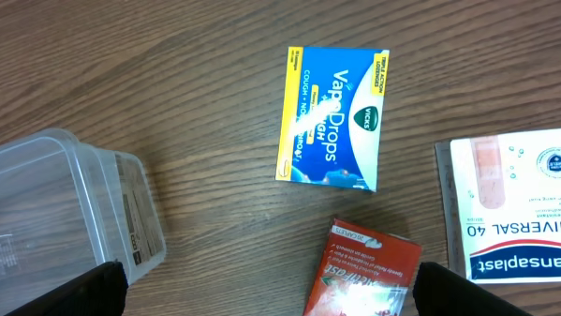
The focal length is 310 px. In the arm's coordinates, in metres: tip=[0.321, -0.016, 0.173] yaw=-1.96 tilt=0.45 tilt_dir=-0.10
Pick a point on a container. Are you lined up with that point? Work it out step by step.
Container: pixel (64, 217)
Where the gripper would land: (294, 207)
Gap right in the picture ≈ -0.236 m
Gap up in the picture ≈ -0.017 m
Picture right, in the arm's axes = (cos(yaw), sin(yaw)) = (cos(-1.96), sin(-1.96)) = (-0.379, -0.925)
Picture up, in the arm's axes = (-sin(yaw), cos(yaw)) = (0.925, -0.379)
Move = gap right × picture right + gap up × picture up = -0.236 × (-0.379, -0.925) + (-0.017) × (0.925, -0.379) = (0.074, 0.225) m
Goal = tip + move = (0.321, -0.016) + (0.074, 0.225) = (0.395, 0.209) m
Length of the move = √(0.074² + 0.225²) = 0.237 m
Lined up (within 0.02 m)? 0.237 ≥ 0.02, so no
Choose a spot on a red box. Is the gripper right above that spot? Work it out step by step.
Red box: pixel (369, 261)
Where the gripper would land: (294, 207)
Gap right in the picture ≈ 0.060 m
Gap up in the picture ≈ -0.036 m
Picture right, in the arm's axes = (cos(yaw), sin(yaw)) = (cos(-1.96), sin(-1.96)) = (-0.379, -0.925)
Picture up, in the arm's axes = (-sin(yaw), cos(yaw)) = (0.925, -0.379)
Move = gap right × picture right + gap up × picture up = 0.060 × (-0.379, -0.925) + (-0.036) × (0.925, -0.379) = (-0.056, -0.042) m
Goal = tip + move = (0.321, -0.016) + (-0.056, -0.042) = (0.265, -0.058) m
Length of the move = √((-0.056)² + (-0.042)²) = 0.070 m
Lined up (within 0.02 m)? 0.070 ≥ 0.02, so no
